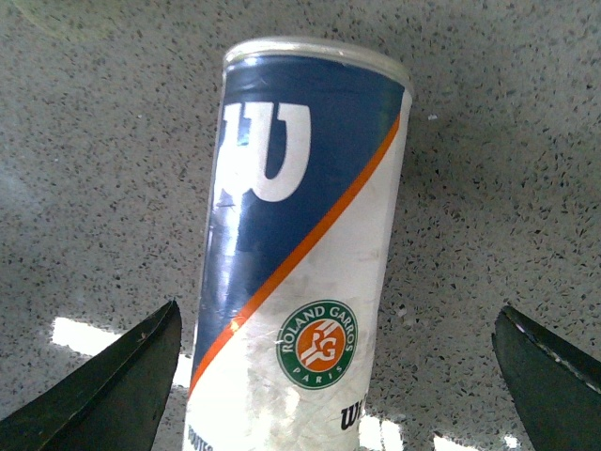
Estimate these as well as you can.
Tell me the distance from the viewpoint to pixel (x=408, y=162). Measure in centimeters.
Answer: approximately 17.7 centimeters
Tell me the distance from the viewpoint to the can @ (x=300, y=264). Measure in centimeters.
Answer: approximately 11.3 centimeters
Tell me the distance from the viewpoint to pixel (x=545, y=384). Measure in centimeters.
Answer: approximately 8.0 centimeters
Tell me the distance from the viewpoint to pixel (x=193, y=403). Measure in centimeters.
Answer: approximately 12.8 centimeters
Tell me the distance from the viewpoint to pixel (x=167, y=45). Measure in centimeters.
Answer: approximately 20.4 centimeters
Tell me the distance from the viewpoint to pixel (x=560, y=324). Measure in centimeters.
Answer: approximately 16.6 centimeters
